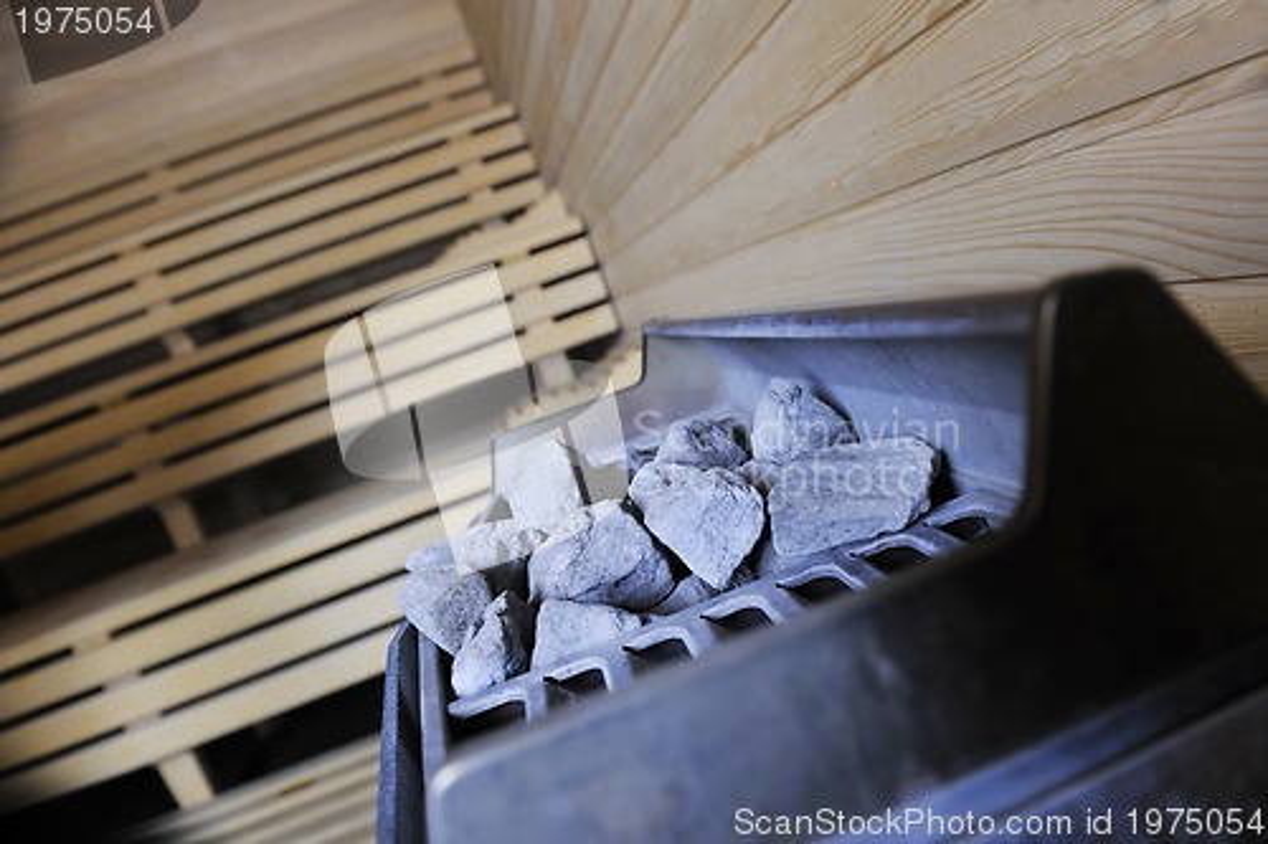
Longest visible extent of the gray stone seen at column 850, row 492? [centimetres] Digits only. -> 9.8
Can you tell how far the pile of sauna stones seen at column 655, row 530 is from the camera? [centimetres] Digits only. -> 57.7
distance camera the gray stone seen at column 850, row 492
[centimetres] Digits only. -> 52.0
